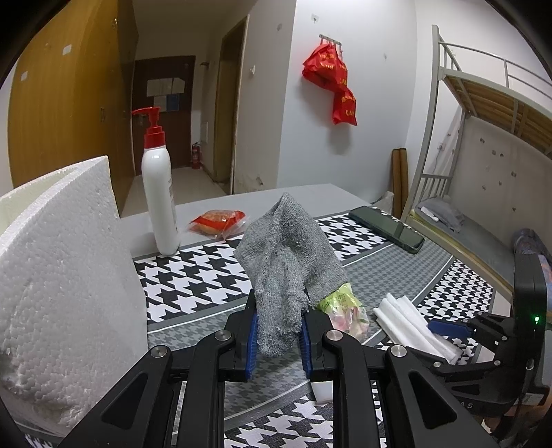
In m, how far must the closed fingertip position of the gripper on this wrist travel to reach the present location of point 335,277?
0.040

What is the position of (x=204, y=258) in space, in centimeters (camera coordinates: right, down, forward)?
(-9.8, 2.5, 27.5)

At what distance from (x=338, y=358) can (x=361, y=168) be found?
1919 mm

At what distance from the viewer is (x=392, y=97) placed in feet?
4.735

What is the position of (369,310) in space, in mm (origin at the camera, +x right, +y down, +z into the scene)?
(107, 82, 222)

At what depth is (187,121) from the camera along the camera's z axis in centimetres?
293.4

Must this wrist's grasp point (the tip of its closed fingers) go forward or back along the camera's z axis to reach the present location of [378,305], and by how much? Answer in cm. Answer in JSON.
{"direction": "forward", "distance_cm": 9.8}

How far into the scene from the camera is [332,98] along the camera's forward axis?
3.948 feet

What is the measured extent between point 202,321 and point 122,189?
2.618 m

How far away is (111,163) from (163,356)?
2.308 m

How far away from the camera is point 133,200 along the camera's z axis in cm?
213.9

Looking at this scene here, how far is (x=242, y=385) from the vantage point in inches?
5.64

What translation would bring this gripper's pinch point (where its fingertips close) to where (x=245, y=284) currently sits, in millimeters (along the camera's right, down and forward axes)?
(-38, 18, 113)

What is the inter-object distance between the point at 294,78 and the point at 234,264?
4.162ft

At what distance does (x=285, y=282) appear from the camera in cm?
10.1

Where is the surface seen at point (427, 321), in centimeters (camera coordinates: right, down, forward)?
(18.8, 10.2, 20.3)

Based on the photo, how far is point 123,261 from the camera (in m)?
0.147

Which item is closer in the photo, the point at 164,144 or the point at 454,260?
the point at 164,144

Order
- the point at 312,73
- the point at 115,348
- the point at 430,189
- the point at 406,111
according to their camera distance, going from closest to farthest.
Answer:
the point at 115,348 → the point at 312,73 → the point at 430,189 → the point at 406,111

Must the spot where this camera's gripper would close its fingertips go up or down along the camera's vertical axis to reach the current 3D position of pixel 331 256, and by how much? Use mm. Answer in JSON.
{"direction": "up", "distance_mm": 24}

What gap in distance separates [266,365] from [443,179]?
6.581 feet

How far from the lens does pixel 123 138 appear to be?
2009 millimetres

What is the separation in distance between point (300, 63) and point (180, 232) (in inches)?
50.71

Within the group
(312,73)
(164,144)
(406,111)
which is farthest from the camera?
(406,111)

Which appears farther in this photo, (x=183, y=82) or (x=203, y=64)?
(x=183, y=82)

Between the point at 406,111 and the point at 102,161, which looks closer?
the point at 102,161

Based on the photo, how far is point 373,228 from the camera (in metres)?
0.380
